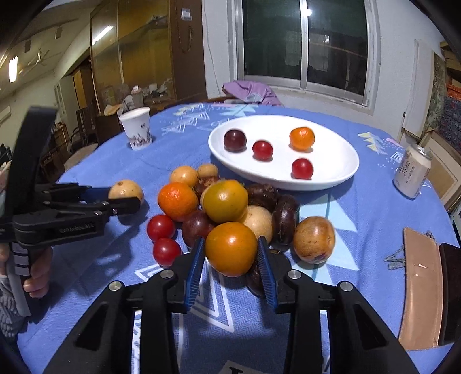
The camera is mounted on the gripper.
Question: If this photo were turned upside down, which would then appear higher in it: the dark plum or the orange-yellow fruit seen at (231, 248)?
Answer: the orange-yellow fruit

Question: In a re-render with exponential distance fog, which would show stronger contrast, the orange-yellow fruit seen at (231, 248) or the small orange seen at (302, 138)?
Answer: the orange-yellow fruit

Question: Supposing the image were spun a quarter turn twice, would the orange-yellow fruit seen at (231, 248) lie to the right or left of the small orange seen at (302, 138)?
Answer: right

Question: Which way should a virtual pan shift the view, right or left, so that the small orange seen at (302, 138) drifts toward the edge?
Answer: left

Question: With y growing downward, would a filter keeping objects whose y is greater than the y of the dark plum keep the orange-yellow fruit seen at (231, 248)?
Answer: yes

